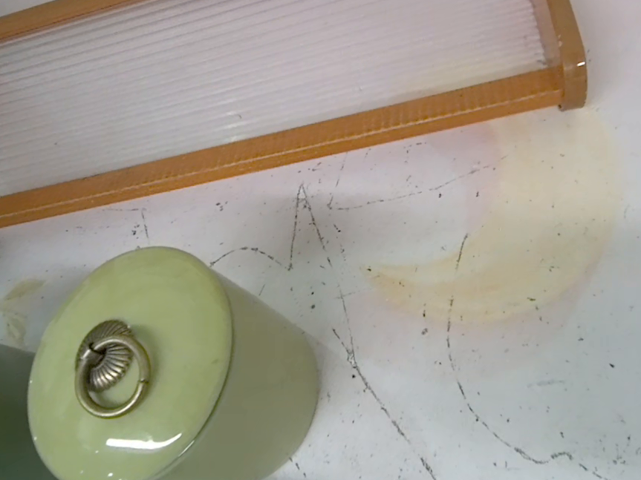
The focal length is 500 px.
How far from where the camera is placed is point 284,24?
1.154 ft

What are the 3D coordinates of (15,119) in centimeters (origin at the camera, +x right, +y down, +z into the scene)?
(-22.1, -8.5, 41.5)

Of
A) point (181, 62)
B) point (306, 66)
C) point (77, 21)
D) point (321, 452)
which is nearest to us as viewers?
point (321, 452)

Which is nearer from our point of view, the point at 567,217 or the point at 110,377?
the point at 110,377

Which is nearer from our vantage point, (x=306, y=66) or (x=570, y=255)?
(x=570, y=255)

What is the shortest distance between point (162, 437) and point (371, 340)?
107mm

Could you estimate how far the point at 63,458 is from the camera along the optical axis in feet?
0.60

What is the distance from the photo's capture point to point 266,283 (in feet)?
0.93

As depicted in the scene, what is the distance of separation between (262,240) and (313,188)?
0.04 metres

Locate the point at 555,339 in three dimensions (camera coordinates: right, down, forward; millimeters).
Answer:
(107, 42, 213)

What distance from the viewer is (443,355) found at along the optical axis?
230 millimetres

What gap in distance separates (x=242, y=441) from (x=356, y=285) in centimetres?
9.3

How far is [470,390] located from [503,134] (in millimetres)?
128

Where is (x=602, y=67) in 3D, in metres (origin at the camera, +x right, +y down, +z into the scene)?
(0.156, -0.089, 0.252)

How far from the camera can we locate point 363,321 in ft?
0.83

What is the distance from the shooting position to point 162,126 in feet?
1.17

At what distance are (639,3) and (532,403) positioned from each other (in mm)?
220

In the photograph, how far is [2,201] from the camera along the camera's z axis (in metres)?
0.36

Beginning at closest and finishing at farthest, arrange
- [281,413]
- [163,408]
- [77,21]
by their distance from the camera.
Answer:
1. [163,408]
2. [281,413]
3. [77,21]

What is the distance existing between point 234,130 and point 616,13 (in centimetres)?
24.1

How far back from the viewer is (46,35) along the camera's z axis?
1.459 ft

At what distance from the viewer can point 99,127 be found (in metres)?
0.38

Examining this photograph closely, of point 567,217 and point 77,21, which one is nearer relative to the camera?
point 567,217
